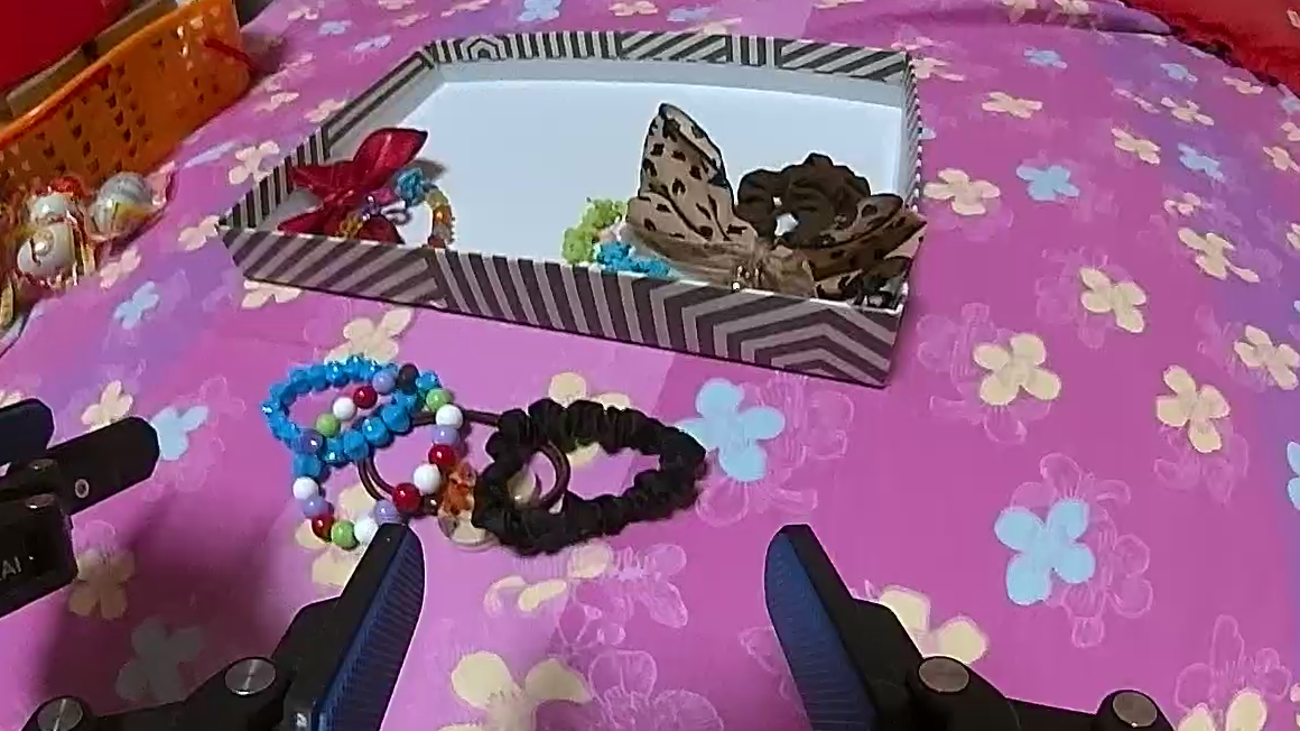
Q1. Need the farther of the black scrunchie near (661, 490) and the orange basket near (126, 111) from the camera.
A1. The orange basket

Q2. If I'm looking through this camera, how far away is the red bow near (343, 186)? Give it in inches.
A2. 13.9 in

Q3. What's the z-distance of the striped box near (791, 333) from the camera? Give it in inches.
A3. 8.9 in

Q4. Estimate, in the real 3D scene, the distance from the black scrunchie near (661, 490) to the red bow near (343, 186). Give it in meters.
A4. 0.255 m

